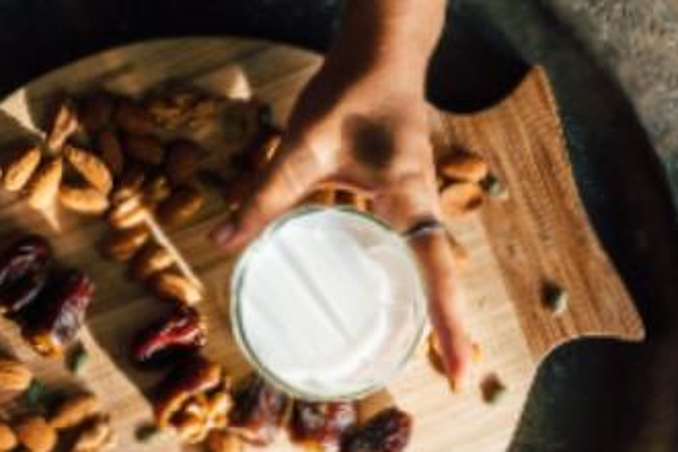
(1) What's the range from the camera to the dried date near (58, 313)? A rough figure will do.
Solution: 28 inches
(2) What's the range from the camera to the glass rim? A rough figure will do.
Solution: 27 inches
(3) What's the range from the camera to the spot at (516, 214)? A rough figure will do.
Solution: 29 inches
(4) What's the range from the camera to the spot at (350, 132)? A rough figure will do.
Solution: 28 inches
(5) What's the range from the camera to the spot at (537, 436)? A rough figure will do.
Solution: 31 inches
